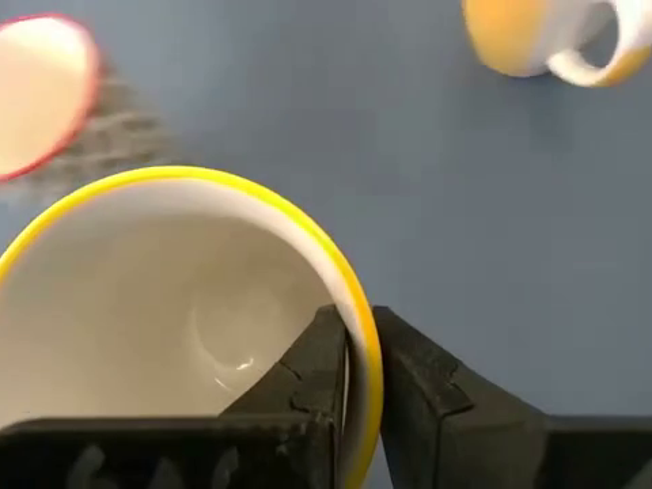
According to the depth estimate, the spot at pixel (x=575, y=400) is 21.8 cm from the camera.
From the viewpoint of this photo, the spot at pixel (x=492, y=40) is 23.7 cm away.
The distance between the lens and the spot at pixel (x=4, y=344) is 10.4 cm.
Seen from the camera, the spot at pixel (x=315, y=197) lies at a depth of 26.9 cm.
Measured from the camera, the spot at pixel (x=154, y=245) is 12.2 cm away.
